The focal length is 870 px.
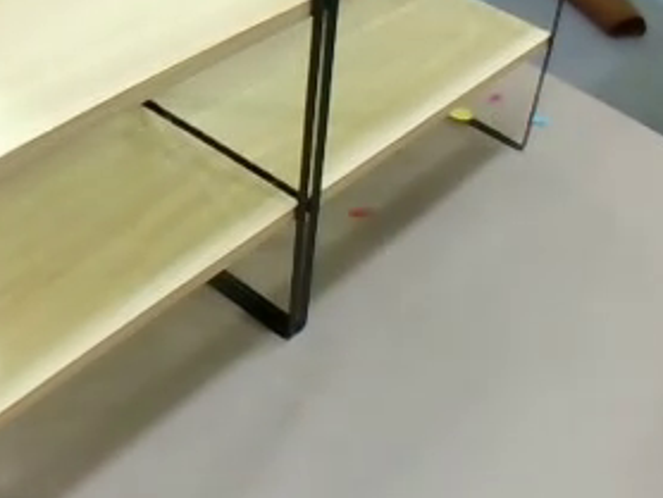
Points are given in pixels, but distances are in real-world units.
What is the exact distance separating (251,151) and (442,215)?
0.930ft

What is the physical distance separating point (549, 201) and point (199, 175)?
44.9 centimetres

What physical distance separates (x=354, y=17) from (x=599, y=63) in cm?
232.8

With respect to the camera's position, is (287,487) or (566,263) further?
(566,263)

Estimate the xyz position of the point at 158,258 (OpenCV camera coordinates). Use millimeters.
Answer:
(-124, 6, 614)

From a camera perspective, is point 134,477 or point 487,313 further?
point 487,313

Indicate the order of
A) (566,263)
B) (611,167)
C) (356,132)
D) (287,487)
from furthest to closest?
(611,167), (566,263), (356,132), (287,487)

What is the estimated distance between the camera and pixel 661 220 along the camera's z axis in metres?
0.97

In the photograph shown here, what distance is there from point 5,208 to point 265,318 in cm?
26.4

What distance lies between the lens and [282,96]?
0.78 m

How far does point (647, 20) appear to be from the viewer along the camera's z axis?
327.7 cm

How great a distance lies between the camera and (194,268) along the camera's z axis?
61.1cm

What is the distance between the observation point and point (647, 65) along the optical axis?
3.01 meters

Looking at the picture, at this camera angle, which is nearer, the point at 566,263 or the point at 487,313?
the point at 487,313

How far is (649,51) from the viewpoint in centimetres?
309.7

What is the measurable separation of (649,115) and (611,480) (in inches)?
91.06

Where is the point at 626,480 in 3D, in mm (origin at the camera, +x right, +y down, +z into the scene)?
(262, 194, 711)

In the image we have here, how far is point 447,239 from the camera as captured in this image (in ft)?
2.95

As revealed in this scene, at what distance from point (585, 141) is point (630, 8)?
7.823 ft

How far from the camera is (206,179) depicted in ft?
2.24

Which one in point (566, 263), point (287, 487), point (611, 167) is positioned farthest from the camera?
point (611, 167)

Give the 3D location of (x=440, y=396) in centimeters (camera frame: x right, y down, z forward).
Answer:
(9.7, 12.8, 75.4)

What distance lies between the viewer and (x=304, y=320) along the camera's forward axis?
77.9 centimetres
